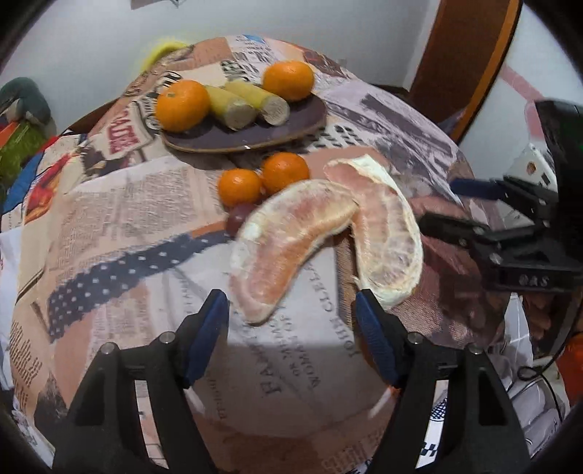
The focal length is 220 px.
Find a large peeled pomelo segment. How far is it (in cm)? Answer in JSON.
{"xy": [387, 237], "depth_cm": 13.3}
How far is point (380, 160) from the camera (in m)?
0.207
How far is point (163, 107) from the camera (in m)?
0.173
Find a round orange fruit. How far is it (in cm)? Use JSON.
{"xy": [284, 168], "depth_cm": 15.7}
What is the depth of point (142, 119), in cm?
23.8
